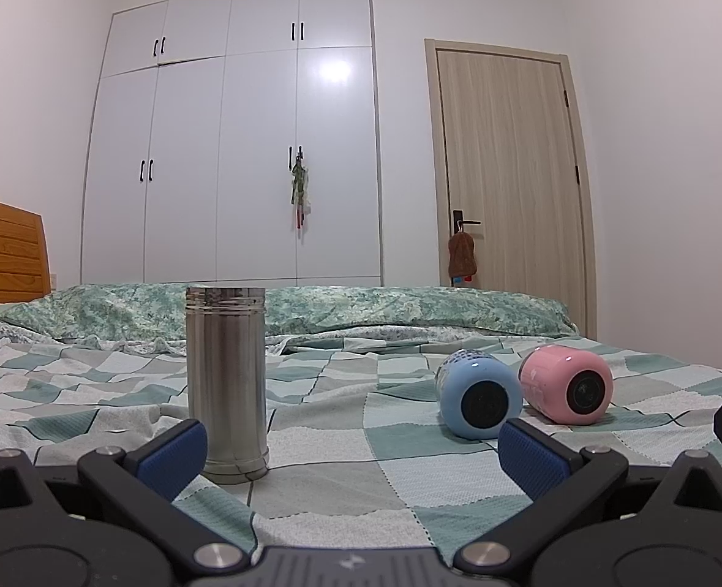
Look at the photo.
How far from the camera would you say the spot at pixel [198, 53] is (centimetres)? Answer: About 236.3cm.
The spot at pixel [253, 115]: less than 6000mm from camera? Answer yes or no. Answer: Yes.
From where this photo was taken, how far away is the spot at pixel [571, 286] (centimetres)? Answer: About 239.2cm.
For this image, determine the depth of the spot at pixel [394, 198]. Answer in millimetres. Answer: About 2373mm.
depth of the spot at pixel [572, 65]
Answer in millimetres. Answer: About 2434mm.
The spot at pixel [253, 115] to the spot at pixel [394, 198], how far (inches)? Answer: About 35.9in.
